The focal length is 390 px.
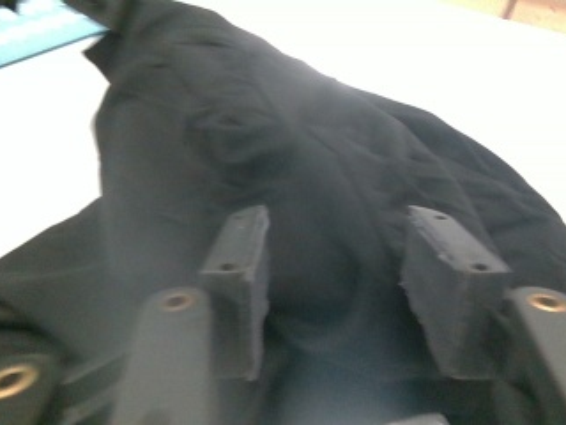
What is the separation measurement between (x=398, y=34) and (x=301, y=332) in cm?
33.2

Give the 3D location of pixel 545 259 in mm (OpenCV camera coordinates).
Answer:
(95, 17, 134)

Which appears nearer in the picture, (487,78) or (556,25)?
(487,78)

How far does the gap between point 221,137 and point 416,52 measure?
0.261 m

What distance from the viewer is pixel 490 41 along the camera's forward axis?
1.095ft

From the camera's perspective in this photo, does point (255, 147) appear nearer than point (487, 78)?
Yes

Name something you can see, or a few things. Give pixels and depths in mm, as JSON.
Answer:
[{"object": "black cloth", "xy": [282, 160], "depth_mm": 135}]

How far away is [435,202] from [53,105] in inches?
11.68

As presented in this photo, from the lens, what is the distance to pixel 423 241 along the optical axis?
3.39 inches

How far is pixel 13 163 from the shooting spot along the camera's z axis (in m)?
0.258

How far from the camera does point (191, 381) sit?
0.169 ft

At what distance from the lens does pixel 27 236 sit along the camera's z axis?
0.701 feet

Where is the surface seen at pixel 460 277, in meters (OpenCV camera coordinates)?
(0.033, 0.012, 0.071)

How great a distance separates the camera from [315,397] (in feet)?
0.342

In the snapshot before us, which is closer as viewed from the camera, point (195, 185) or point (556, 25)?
point (195, 185)

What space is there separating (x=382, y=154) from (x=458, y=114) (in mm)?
157

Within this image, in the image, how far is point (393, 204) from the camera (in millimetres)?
122

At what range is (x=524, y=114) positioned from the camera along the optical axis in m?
0.260
